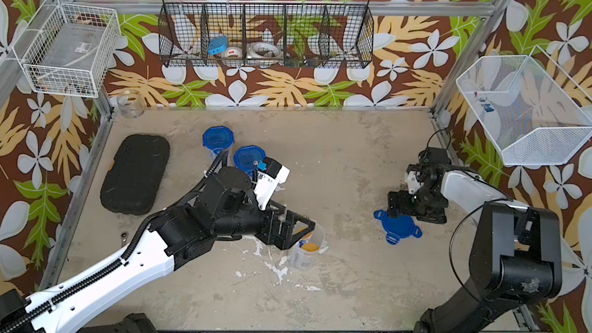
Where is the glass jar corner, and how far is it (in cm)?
(132, 104), 124.3 cm
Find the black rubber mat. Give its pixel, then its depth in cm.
(131, 183), 96.4 cm
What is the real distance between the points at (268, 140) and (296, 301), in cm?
50.7
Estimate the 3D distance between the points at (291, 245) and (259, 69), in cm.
68.8
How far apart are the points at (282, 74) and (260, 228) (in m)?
0.667
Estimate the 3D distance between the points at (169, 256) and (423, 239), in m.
0.734
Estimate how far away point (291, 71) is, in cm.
115.4
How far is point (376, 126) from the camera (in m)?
1.195
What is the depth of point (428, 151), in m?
0.811
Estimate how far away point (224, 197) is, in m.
0.533
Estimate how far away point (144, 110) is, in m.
1.242
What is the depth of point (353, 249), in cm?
91.4
